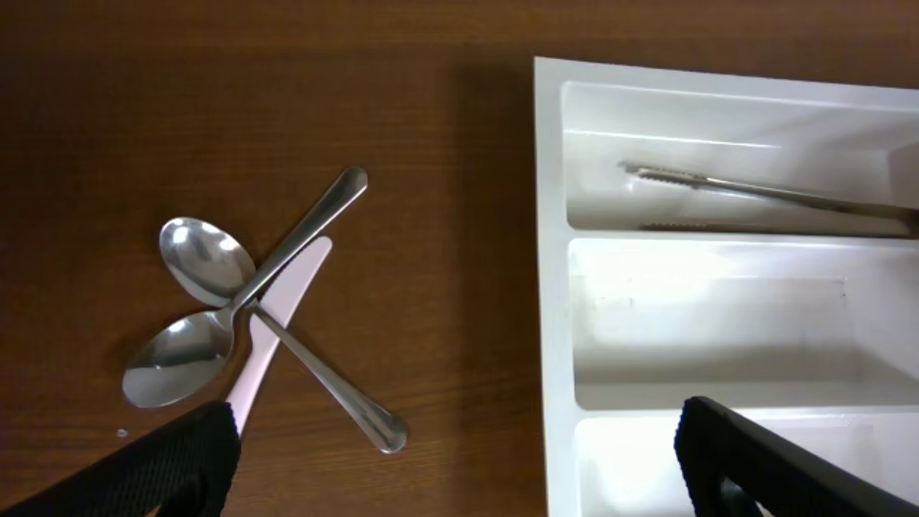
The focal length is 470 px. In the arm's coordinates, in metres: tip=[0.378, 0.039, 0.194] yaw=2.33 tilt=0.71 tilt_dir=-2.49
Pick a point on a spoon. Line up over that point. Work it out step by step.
Spoon: at (180, 361)
Going straight down, the gripper lands at: (427, 393)
Offset right in the picture ≈ -0.143 m
Offset up in the picture ≈ 0.016 m
Picture right, in the arm's axes = (cos(yaw), sin(yaw)) = (cos(2.33), sin(2.33)) = (-0.688, 0.725)
Picture up, in the arm's axes = (-sin(yaw), cos(yaw)) = (-0.725, -0.688)
Move = offset right * picture right + offset up * picture up = -0.143 * (-0.688, 0.725) + 0.016 * (-0.725, -0.688) = (0.087, -0.115) m
New position = tip + move = (0.378, 0.039) + (0.087, -0.115) = (0.465, -0.076) m
Length of the move = sqrt(0.087^2 + (-0.115)^2) = 0.144 m
Lined up before the move (within 0.02 m)? 0.144 >= 0.02, so no
